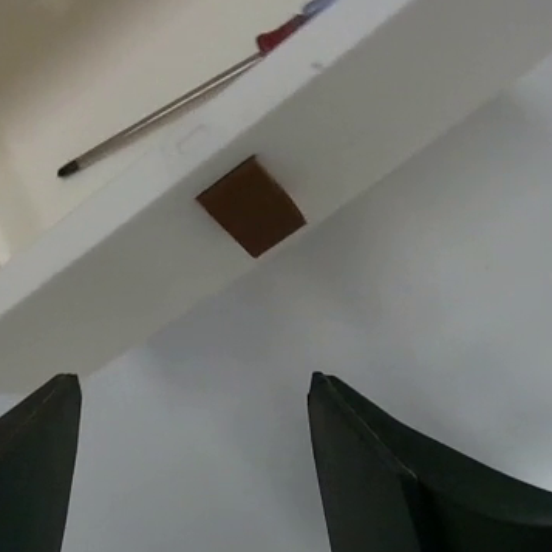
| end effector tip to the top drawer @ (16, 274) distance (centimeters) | 7 |
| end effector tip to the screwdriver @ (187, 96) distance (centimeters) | 14 |
